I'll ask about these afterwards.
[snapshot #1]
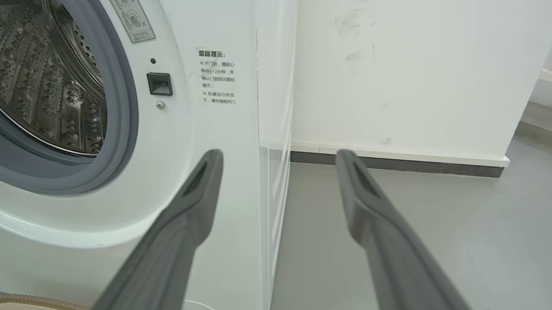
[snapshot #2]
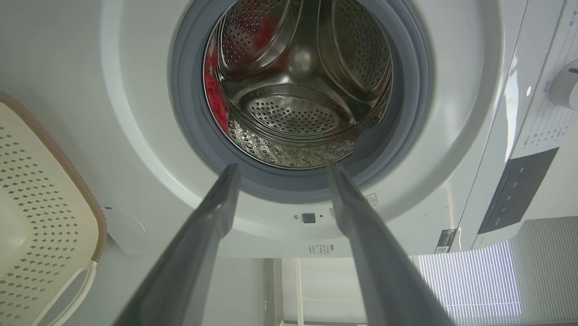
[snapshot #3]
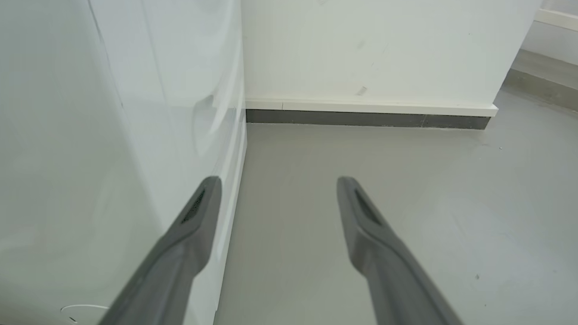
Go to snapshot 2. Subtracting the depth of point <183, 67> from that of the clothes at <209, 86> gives 117 millimetres.
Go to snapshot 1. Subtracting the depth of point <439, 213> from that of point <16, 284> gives -280 millimetres.
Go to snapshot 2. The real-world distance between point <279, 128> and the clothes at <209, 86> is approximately 371 millimetres.
